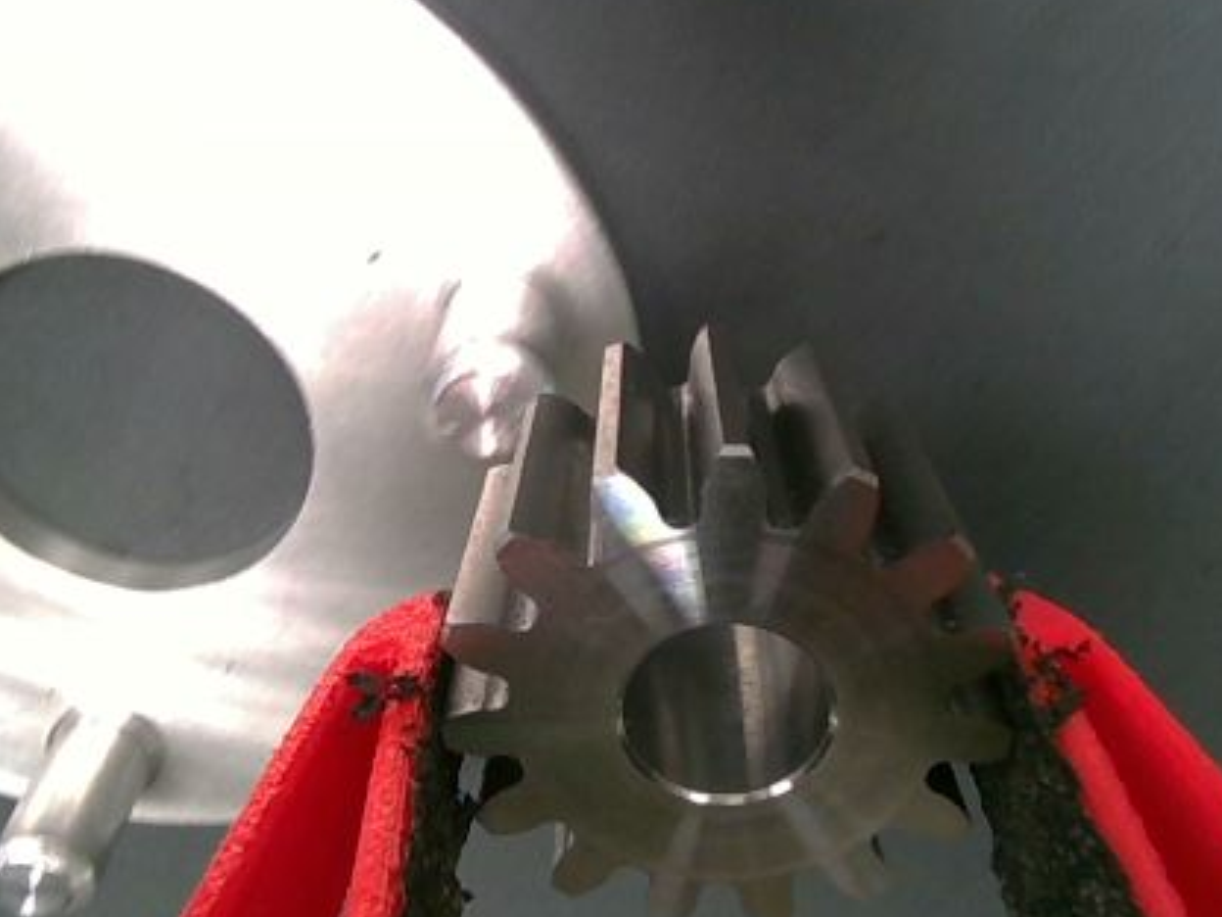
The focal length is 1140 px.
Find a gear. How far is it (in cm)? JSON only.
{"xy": [724, 695], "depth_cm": 8.6}
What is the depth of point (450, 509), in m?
0.150
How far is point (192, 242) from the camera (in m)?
0.134
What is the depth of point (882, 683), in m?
0.079
